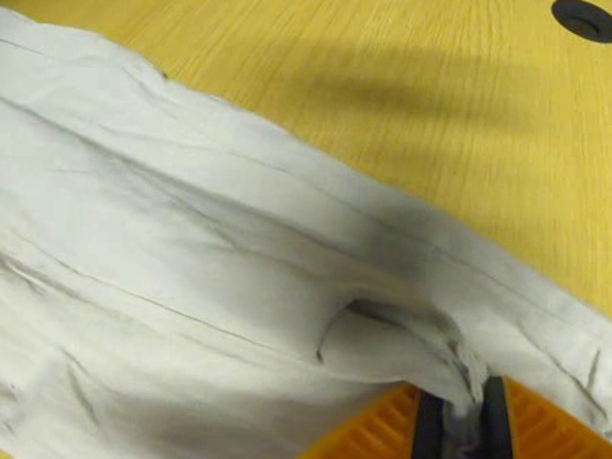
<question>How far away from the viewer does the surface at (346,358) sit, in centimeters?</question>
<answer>Roughly 14.4cm.</answer>
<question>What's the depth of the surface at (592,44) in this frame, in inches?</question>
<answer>It's roughly 8.8in from the lens.</answer>
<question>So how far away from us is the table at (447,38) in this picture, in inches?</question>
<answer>Roughly 8.9in from the viewpoint.</answer>
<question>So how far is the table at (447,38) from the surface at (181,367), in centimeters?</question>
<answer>About 23.8cm, straight-line.</answer>
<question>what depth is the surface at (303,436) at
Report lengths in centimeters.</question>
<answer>The surface at (303,436) sits about 13.8cm away.</answer>
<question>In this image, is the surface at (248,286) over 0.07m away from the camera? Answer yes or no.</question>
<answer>yes</answer>
